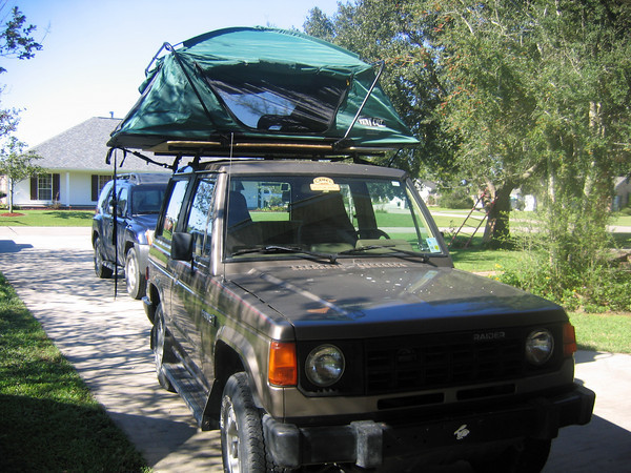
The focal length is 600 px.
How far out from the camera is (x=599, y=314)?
30.2 ft

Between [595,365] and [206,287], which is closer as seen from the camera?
[206,287]

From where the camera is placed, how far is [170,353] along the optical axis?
570 cm

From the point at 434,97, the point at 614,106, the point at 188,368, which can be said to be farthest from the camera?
the point at 434,97

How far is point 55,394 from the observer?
18.1ft

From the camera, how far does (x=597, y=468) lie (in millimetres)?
4234

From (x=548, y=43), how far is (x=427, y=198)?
57.5 m

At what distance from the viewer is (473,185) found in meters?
18.9

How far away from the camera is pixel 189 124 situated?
5469 millimetres

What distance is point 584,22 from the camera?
10180 mm

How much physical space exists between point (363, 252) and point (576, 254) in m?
6.31

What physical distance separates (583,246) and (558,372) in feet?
21.4

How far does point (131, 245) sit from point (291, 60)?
5.69 meters

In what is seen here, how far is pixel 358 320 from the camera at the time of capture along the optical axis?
3037mm

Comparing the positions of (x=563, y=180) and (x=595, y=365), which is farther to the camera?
(x=563, y=180)

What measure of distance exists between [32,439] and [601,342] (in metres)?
6.43

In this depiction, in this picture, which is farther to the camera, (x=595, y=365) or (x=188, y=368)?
(x=595, y=365)

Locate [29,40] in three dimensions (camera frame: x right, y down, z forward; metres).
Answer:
(-7.48, -5.14, 15.77)

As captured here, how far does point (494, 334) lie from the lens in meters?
3.28

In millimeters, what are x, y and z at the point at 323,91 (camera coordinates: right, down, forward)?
(81, -1484, 6176)

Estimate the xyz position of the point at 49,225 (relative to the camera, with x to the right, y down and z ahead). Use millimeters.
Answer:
(-11490, -478, 26031)

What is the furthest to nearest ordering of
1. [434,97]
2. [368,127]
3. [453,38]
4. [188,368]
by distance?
[434,97] → [453,38] → [368,127] → [188,368]

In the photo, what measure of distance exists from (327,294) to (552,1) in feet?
29.8
